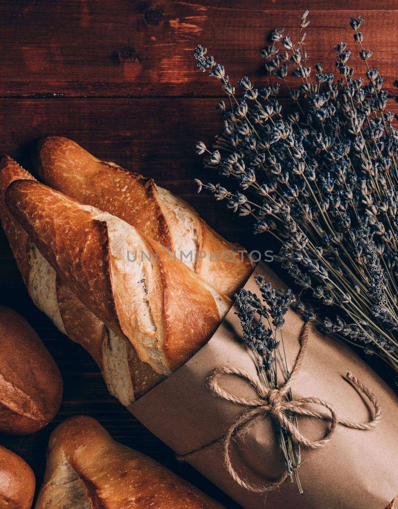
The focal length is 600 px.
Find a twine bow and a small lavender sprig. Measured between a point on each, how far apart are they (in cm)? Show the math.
Twine bow: pixel (280, 412), depth ≈ 43.2 cm
Small lavender sprig: pixel (270, 352), depth ≈ 42.9 cm
Gap in the image plane ≈ 4.4 cm
Depth gap = 43.2 − 42.9 = 0.3 cm
Total distance = √(gap in the image plane² + depth gap²) = √(4.4² + 0.3²) = 4.4 cm
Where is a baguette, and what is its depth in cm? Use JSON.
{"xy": [121, 282], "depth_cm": 43.4}
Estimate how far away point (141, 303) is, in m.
0.439
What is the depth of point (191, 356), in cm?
45.3
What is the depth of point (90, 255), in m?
0.438
